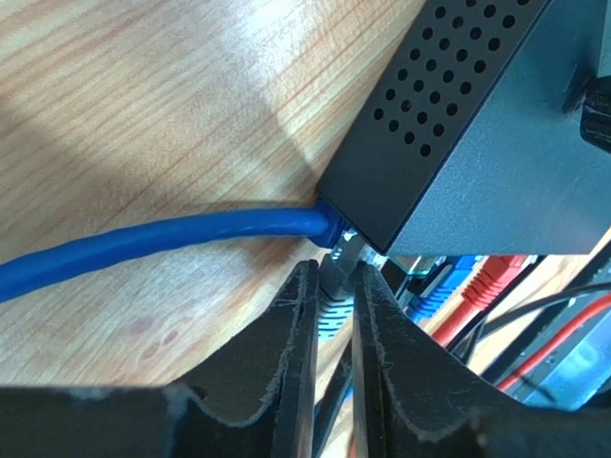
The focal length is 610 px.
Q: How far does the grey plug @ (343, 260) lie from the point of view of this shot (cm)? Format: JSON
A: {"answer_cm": 14.5}
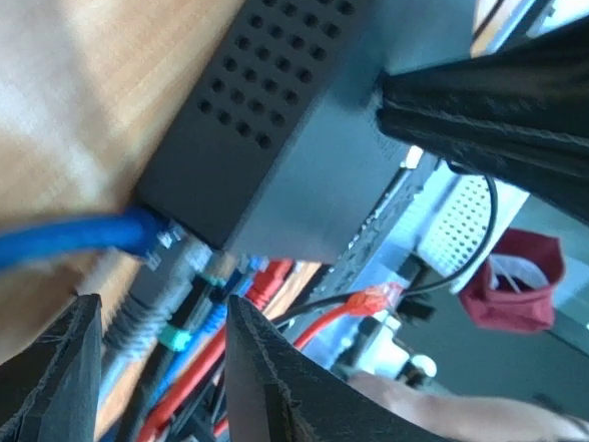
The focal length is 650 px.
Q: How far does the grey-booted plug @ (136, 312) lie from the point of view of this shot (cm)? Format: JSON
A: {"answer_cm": 14.8}
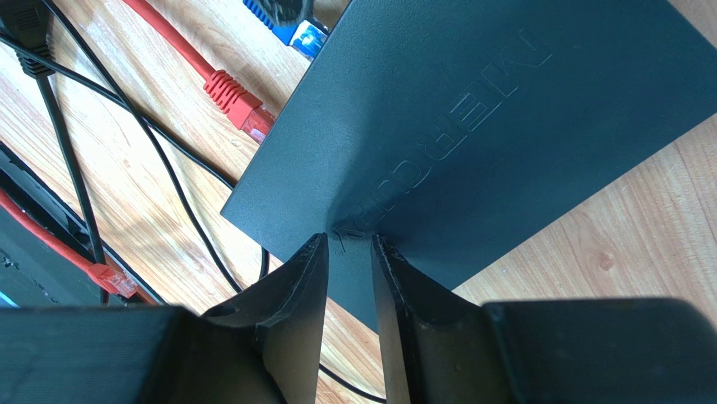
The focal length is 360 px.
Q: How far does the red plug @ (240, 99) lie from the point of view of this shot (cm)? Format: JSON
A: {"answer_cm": 14.6}
